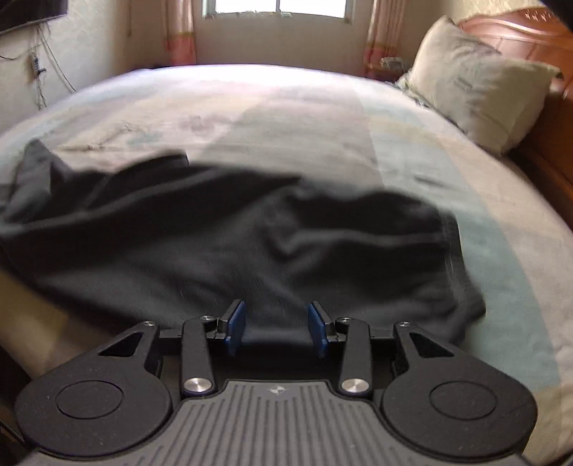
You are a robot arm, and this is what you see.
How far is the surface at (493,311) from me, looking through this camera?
6.6 inches.
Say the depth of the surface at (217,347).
3.5 inches.
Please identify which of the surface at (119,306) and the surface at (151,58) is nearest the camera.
The surface at (119,306).
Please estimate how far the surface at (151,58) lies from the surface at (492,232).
123.4 inches.
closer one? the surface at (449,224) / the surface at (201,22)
The surface at (449,224).
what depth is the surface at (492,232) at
9.7 inches.
